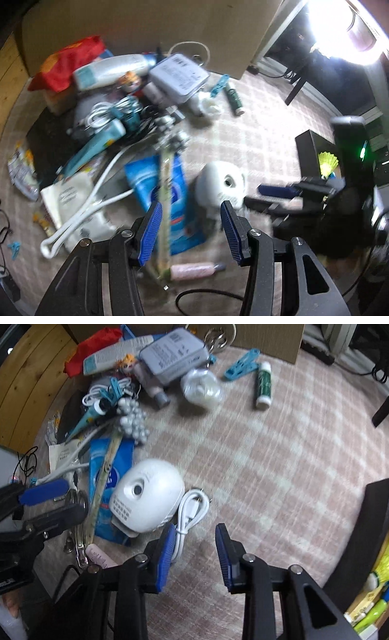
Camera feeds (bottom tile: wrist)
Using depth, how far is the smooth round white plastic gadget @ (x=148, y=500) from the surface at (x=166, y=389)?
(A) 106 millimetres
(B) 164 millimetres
(B)
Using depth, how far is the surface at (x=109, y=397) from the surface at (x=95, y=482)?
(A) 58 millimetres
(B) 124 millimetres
(B)
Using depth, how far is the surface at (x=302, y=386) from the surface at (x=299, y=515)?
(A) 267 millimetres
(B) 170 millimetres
(B)
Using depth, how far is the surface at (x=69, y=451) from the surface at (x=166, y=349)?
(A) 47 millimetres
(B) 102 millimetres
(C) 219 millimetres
(C)
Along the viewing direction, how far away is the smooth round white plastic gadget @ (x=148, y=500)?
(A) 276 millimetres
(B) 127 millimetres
(B)
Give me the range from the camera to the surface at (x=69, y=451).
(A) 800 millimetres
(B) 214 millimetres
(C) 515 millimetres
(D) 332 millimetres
(B)
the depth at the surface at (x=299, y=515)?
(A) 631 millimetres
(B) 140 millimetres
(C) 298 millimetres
(B)
